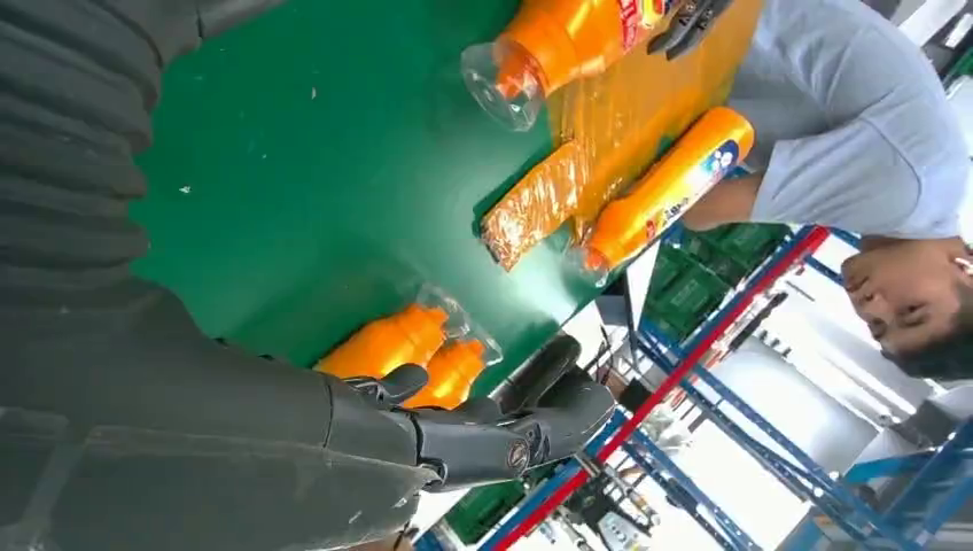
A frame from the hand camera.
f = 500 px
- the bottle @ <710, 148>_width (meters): 0.065
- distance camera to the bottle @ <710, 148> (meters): 0.600
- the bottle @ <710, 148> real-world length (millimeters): 264
